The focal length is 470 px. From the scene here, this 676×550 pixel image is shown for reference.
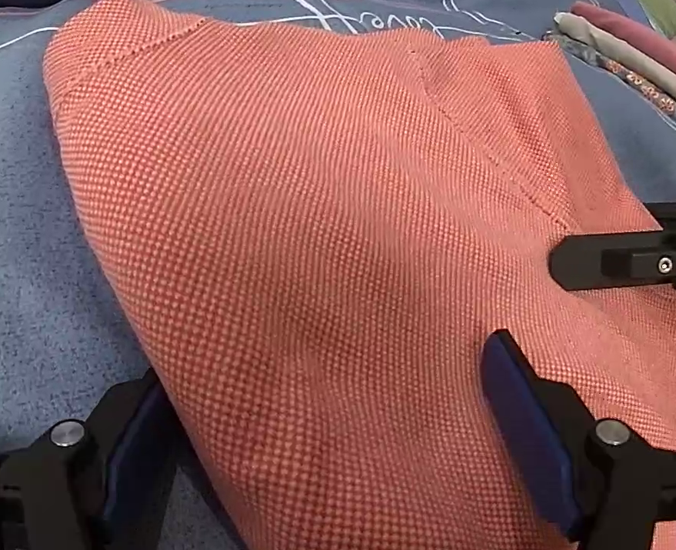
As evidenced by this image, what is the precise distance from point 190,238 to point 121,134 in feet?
0.11

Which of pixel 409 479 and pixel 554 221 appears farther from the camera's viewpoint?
pixel 554 221

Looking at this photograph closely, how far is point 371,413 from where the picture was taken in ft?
0.30

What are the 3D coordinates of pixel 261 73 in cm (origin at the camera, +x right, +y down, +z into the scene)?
(-2.3, -5.8, 12.8)

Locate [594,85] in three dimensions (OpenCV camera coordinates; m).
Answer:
(0.190, -0.134, 0.292)

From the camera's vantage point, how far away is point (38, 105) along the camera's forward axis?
0.12 metres

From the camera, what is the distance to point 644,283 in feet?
0.42

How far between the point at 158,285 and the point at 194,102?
50mm

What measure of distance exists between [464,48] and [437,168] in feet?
0.27

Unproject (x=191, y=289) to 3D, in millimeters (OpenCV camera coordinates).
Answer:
(-28, 3, 90)

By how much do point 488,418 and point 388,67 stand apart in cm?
12.3

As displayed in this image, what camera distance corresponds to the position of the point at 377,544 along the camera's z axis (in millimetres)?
76

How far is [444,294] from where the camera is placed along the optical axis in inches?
4.52

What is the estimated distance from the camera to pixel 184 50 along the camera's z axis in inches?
4.64

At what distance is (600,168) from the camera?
0.17 metres

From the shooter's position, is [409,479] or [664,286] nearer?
[409,479]

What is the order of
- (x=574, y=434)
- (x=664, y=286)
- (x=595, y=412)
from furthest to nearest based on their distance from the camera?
1. (x=664, y=286)
2. (x=595, y=412)
3. (x=574, y=434)

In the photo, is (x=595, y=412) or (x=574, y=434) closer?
(x=574, y=434)

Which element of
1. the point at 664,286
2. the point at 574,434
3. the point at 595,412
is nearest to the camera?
the point at 574,434

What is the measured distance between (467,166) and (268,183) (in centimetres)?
7.1

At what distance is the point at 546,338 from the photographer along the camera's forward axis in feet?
0.38

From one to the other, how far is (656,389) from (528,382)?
6.6 cm

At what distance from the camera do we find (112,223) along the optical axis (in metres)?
0.09
